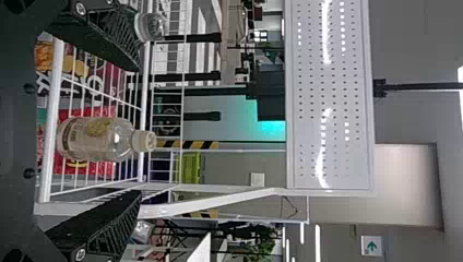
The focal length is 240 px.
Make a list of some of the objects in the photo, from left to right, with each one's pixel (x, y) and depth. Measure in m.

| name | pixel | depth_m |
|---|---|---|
| clear plastic bottle | [78, 139] | 0.315 |
| white perforated metal panel | [331, 142] | 0.522 |
| green exit sign | [371, 246] | 2.662 |

